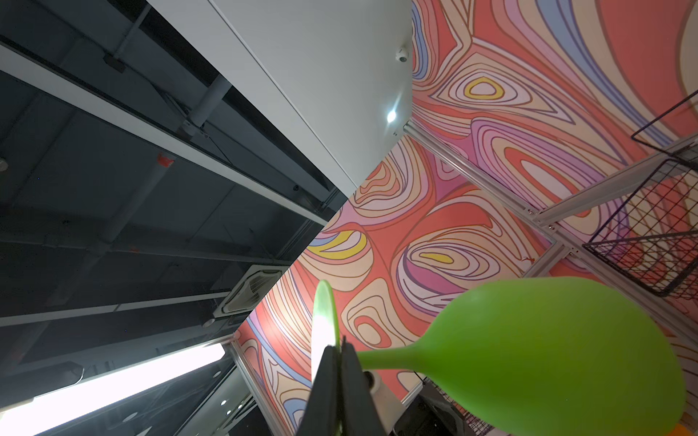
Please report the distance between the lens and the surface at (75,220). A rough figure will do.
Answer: Roughly 206 cm.
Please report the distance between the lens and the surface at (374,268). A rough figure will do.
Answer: Roughly 84 cm.
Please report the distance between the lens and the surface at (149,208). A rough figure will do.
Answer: Roughly 240 cm.
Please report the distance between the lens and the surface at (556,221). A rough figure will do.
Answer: Roughly 67 cm.
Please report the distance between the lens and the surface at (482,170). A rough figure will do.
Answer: Roughly 76 cm.
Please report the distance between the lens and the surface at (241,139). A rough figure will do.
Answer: Roughly 234 cm.
